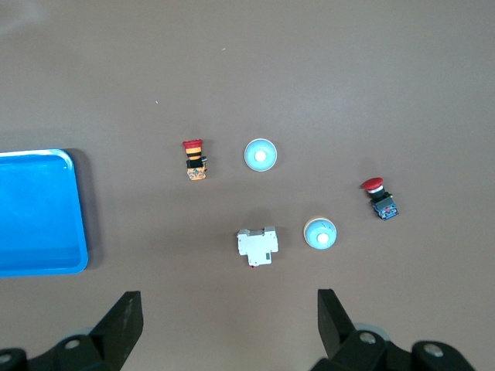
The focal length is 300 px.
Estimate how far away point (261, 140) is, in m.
0.567
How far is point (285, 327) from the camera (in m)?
0.648
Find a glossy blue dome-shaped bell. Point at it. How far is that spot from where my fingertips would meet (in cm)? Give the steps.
Where the fingertips would meet: pixel (229, 295), depth ≈ 16.4 cm
Glossy blue dome-shaped bell: pixel (260, 154), depth ≈ 55.4 cm
Forward = object depth - fingertip depth = 55.4 - 16.4 = 39.0 cm
Right of the fingertips ≈ 3.1 cm
Down from the fingertips ≈ -12.0 cm
Straight-line distance = √(forward² + right² + down²) = √(39.0² + 3.1² + (-12.0)²) = 40.9 cm
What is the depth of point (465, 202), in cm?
58.1
